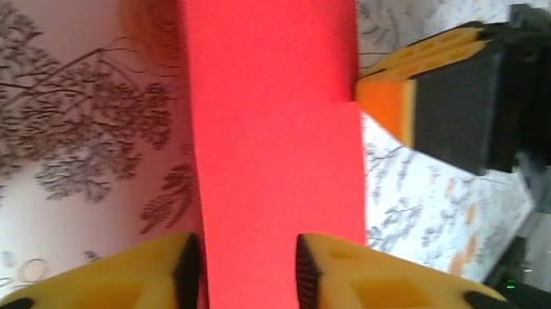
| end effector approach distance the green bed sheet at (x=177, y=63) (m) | Not found |
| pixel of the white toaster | No white toaster in view |
| pixel of the sheet | (x=268, y=112) |
